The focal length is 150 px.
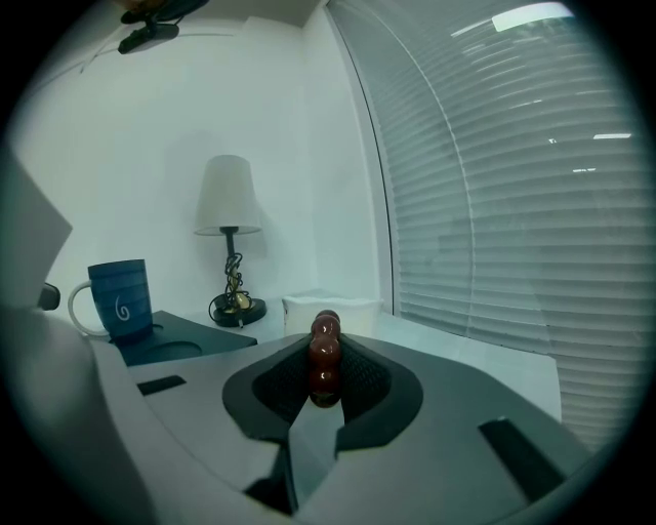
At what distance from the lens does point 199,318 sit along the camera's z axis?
319 millimetres

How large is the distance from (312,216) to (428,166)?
38.9 cm

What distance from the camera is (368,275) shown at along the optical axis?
0.357 meters

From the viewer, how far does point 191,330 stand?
13.0 centimetres

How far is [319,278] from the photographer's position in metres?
0.545

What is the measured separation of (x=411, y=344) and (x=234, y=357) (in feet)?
0.726

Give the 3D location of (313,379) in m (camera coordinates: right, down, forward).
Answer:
(-0.010, 0.076, 0.083)

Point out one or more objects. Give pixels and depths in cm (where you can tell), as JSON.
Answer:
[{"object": "table lamp", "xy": [227, 232], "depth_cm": 31.9}, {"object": "mug", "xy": [122, 299]}]

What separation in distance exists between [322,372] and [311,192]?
53.9 centimetres

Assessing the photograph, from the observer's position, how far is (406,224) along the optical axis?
289mm

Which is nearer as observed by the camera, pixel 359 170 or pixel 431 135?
pixel 431 135

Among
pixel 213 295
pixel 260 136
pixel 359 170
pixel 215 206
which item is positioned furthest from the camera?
pixel 260 136

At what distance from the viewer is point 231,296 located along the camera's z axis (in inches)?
12.66

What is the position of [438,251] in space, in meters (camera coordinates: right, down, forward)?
(0.196, -0.014, 0.243)

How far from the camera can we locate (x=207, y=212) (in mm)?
262

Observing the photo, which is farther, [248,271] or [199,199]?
[248,271]

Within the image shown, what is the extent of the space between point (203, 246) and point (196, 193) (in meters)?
0.158

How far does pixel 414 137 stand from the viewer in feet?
0.771
